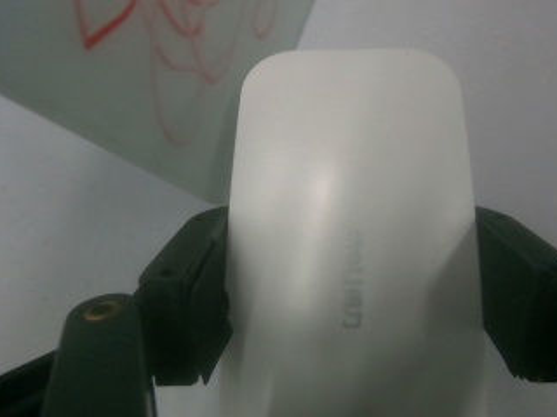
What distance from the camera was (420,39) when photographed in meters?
0.136

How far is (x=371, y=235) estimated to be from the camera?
0.260ft

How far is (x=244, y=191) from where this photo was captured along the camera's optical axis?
0.088 meters

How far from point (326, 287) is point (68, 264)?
99 millimetres

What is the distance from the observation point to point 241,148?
0.300ft

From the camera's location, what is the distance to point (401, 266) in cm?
7.7

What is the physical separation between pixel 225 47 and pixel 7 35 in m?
0.056

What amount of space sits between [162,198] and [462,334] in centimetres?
10.3

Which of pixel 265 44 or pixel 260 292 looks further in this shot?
pixel 265 44

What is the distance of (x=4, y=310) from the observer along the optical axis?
0.133 m

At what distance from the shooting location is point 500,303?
0.232ft

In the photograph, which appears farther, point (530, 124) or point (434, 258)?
point (530, 124)

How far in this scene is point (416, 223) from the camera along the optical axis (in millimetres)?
79

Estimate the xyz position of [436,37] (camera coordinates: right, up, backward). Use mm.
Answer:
(58, 64, -135)

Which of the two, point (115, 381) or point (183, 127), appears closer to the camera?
point (115, 381)

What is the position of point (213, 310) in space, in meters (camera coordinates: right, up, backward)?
(-0.013, -0.020, -0.076)

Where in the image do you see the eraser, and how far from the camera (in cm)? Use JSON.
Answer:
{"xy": [350, 235], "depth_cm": 8.0}

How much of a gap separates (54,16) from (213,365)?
0.074 meters
